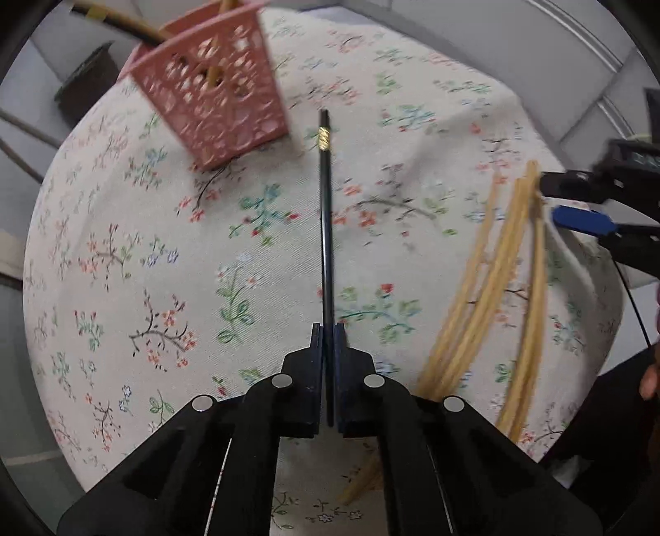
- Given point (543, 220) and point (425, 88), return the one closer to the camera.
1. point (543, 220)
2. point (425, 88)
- 1.
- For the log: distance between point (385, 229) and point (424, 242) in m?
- 0.024 m
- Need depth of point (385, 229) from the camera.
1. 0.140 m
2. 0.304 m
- 1.
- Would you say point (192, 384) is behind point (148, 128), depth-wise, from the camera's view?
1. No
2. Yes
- 1.
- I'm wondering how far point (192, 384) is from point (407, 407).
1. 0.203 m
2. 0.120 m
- 2.
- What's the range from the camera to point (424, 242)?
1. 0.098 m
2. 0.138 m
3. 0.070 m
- 2.
